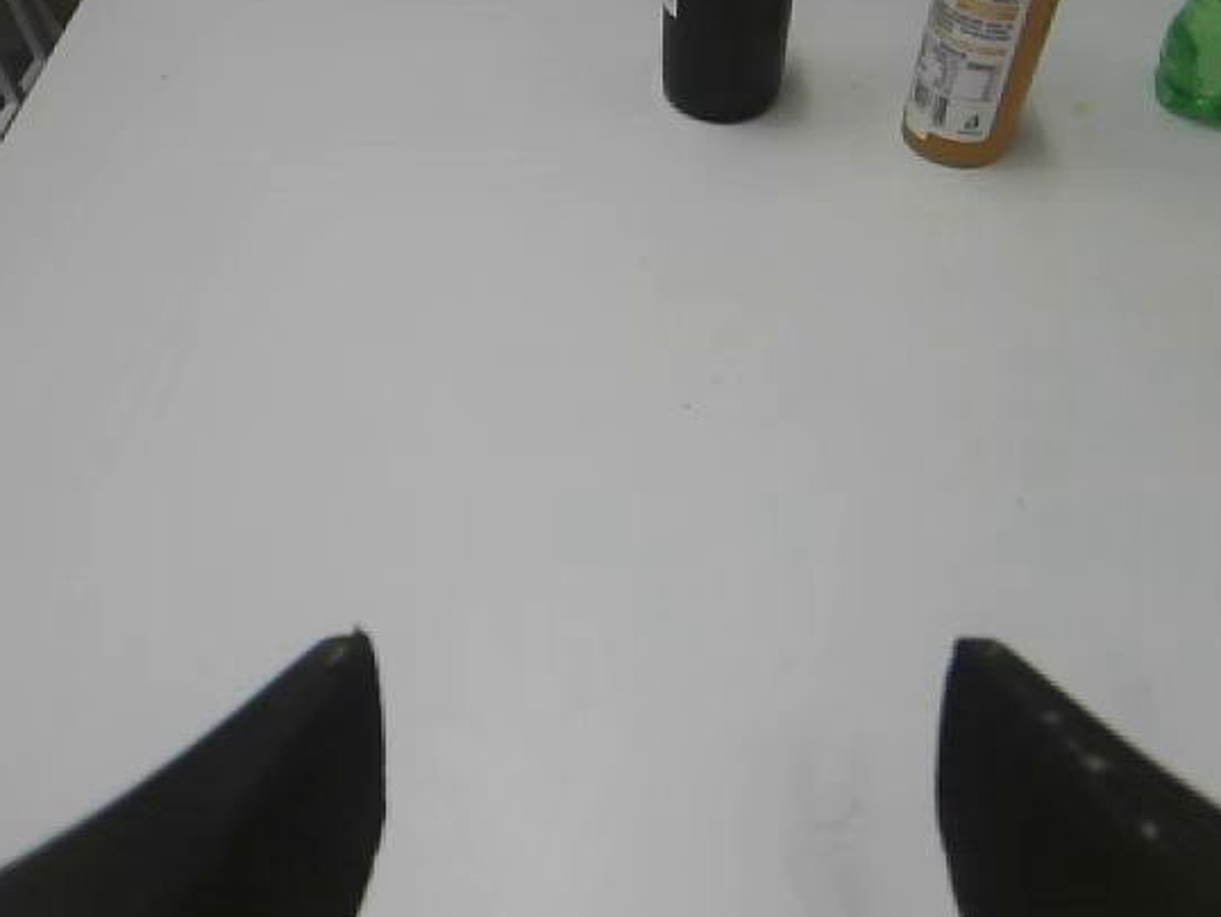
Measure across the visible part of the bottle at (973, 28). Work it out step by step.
True size ≈ 5.0 cm
Endpoints: (928, 18), (1043, 45)
Size in pixels = sqrt((1043 - 928)^2 + (45 - 18)^2) = 118 px
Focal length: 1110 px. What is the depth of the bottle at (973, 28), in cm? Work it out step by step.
Distance = focal length * true size / size in pixels = 1110 * 5.0 / 118 = 47.0 cm
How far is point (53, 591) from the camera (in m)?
0.378
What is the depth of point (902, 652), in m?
0.369
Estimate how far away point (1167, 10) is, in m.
0.624
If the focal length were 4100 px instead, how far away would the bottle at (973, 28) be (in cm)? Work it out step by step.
Distance = focal length * true size / size in pixels = 4100 * 5.0 / 118 = 173.7 cm
